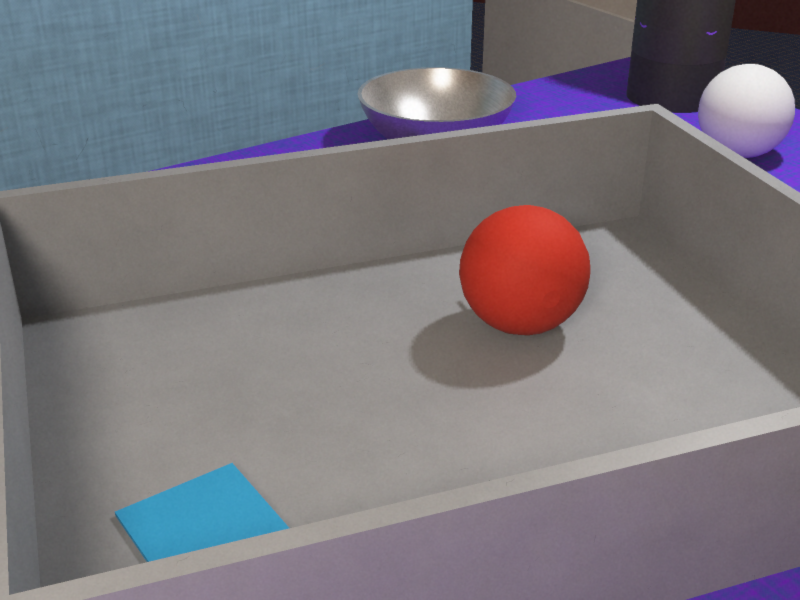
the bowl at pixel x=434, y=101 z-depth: 82.0 cm
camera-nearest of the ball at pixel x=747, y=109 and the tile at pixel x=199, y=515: The tile
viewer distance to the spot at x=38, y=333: 55.4 cm
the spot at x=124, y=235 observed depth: 56.2 cm
